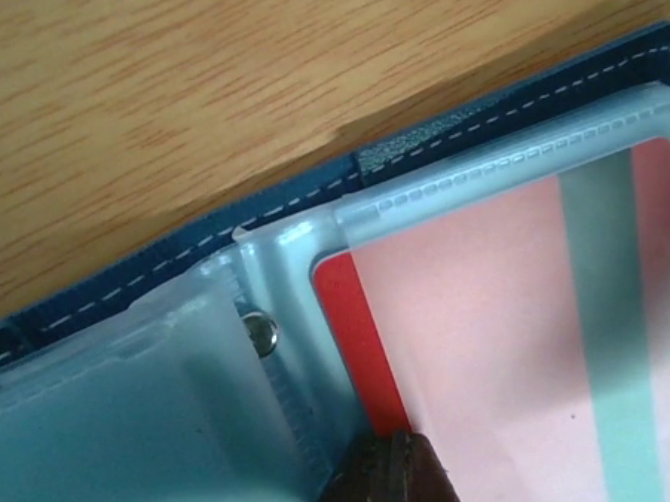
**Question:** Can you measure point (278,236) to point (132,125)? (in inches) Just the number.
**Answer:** 0.8

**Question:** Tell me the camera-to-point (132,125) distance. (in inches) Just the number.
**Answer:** 2.7

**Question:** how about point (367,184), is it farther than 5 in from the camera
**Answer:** nope

